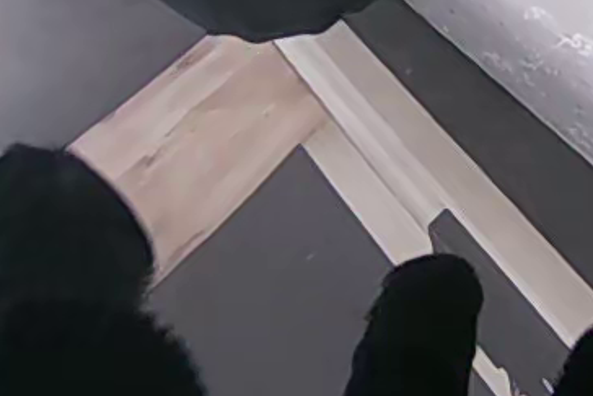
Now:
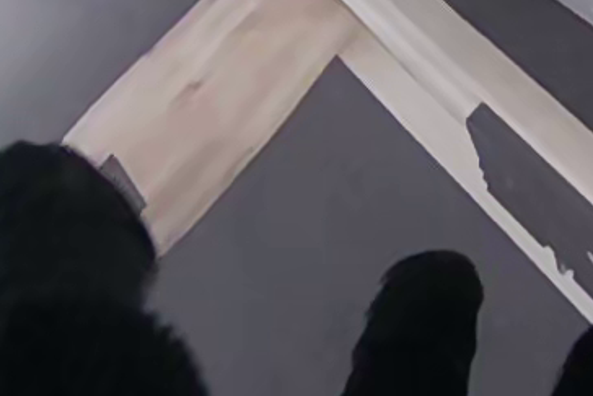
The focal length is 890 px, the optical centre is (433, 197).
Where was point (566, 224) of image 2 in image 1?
[519, 339]
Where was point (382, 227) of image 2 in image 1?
[334, 312]
